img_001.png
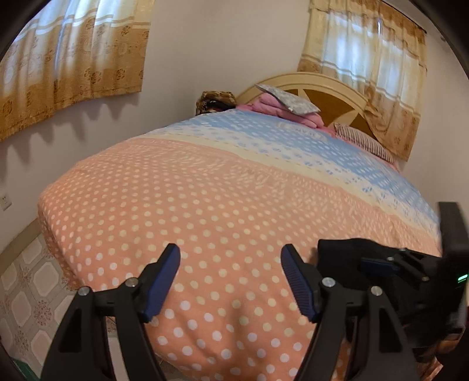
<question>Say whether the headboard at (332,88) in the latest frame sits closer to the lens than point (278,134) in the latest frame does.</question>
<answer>No</answer>
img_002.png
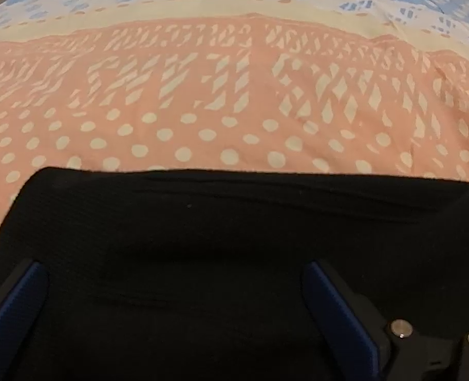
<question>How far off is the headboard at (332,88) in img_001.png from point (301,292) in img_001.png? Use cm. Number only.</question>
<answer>196.2</answer>
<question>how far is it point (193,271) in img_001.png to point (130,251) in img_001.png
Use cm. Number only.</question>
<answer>8.1</answer>
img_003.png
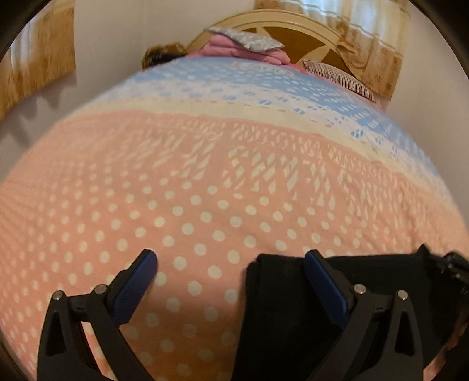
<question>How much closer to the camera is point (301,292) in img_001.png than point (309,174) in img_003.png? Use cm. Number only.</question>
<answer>10.9</answer>
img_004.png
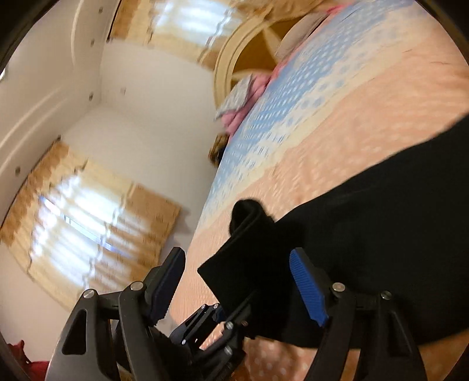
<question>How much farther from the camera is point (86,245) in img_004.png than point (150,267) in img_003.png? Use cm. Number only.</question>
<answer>109.2</answer>
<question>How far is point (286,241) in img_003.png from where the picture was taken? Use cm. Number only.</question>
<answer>13.1</answer>
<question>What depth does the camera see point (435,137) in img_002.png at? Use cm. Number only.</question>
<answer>17.6</answer>
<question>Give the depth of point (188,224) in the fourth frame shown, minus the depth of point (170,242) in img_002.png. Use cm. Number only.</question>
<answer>175.7</answer>
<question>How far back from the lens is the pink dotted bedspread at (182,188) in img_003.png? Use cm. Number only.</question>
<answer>15.5</answer>
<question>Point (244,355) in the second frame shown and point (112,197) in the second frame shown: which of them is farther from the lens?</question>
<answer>point (112,197) in the second frame shown</answer>
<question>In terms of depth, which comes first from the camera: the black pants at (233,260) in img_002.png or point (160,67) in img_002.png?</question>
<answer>black pants at (233,260) in img_002.png</answer>
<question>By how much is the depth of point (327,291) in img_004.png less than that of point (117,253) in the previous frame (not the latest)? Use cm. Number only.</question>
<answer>4.2</answer>
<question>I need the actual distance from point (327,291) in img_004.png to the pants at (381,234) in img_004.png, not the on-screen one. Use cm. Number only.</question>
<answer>8.4</answer>
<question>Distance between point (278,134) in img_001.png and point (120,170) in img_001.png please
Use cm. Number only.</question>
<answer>65.4</answer>
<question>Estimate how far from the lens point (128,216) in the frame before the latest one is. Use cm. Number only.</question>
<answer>12.9</answer>
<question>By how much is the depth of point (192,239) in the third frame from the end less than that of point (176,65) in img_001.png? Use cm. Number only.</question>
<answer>120.5</answer>
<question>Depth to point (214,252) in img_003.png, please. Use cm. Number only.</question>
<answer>12.1</answer>
